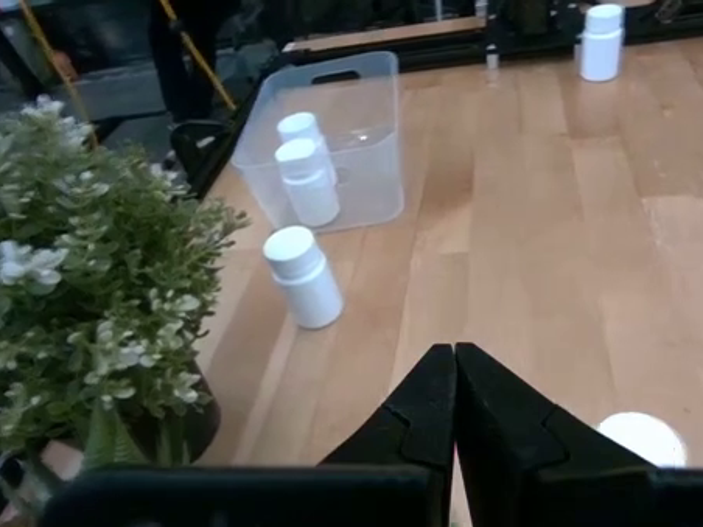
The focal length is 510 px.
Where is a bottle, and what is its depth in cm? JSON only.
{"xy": [293, 251], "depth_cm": 33.9}
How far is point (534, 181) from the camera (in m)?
0.459
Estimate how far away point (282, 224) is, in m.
0.453
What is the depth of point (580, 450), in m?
0.063
